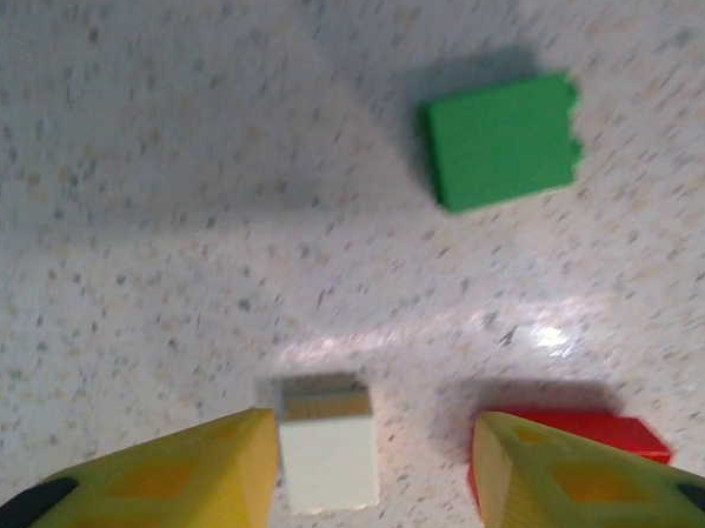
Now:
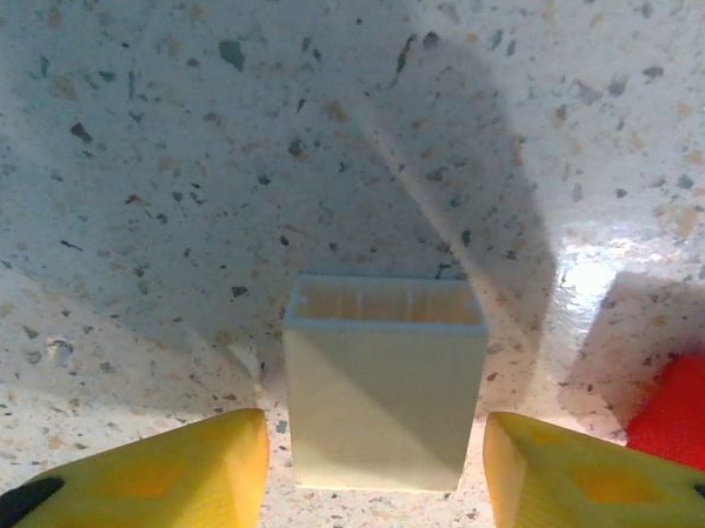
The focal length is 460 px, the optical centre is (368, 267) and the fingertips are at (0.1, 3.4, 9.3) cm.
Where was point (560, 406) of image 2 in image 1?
[432, 449]
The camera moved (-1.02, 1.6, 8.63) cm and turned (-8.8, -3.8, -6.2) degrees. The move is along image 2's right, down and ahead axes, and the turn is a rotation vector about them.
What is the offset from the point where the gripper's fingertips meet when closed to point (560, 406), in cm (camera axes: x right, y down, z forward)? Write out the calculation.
Match in image 1: (432, 449)
Lens distortion: small
Without the rotation = (432, 449) rotated by (8.8, 3.8, 6.2) degrees = (444, 380)
Disparity in x = 444 - 560 = -116 px
Pixels from centre = 444 - 368 = 76 px
Depth = (focal length * move right - pixels from centre * move ahead) / disparity = (460 * (-1.02) - 76 * 8.63) / (-116) = (-469.2 - 655.88) / (-116) = -1125.08 / (-116) = 9.7 cm
Right of the camera = (x - centre x) * depth / focal length = (560 - 368) * 9.7 / 460 = 4.0 cm
Down from the camera = (y - centre y) * depth / focal length = (406 - 267) * 9.7 / 460 = 2.9 cm
From the fingertips = (right, down, depth) - fingertips = (4.0, 2.9, 9.7) - (0.1, 3.4, 9.3) = (3.9, -0.5, 0.4) cm
Is that point where the fingertips would close? maybe
